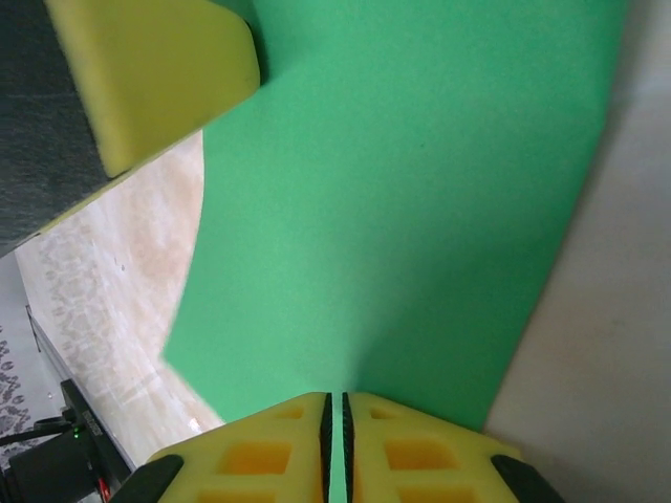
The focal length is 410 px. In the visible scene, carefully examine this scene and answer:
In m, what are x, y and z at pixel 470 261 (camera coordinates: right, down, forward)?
(0.022, 0.001, 0.066)

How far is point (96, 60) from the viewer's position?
62 millimetres

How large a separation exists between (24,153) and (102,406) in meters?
0.360

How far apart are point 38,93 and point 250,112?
0.046 meters

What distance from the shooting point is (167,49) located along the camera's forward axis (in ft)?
0.230

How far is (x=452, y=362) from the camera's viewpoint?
0.073m

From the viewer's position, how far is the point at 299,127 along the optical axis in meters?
0.088

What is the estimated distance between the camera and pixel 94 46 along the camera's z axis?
6.1cm

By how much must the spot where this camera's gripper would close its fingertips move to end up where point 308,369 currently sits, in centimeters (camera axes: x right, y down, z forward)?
(-0.8, -0.6, 1.3)

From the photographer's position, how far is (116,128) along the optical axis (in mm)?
67

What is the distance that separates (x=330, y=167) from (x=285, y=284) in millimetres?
36

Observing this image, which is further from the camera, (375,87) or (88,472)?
(88,472)

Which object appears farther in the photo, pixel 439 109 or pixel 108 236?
pixel 108 236

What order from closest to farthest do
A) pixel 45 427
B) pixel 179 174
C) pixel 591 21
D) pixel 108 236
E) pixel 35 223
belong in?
pixel 591 21 < pixel 35 223 < pixel 179 174 < pixel 108 236 < pixel 45 427

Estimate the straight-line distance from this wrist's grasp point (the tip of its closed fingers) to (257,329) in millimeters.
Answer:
39

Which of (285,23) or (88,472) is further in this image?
(88,472)

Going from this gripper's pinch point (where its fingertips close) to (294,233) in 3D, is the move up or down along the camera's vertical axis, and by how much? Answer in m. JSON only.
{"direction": "up", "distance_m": 0.041}

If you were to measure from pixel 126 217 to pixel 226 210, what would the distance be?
0.092 m

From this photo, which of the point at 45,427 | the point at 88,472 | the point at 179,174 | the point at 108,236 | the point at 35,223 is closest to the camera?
the point at 35,223

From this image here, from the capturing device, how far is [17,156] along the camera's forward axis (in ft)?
0.207

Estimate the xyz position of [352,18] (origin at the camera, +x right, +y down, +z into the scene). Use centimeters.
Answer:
(0.3, -4.1, 7.1)

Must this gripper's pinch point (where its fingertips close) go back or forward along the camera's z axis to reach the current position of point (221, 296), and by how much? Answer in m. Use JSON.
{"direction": "forward", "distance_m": 0.040}

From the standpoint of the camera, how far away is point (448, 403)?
0.077 m

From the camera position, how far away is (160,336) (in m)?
0.189

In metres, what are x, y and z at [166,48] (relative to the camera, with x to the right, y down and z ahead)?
(-0.029, -0.036, 0.070)

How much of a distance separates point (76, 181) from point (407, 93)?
57 mm

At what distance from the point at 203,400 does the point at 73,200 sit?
12.3cm
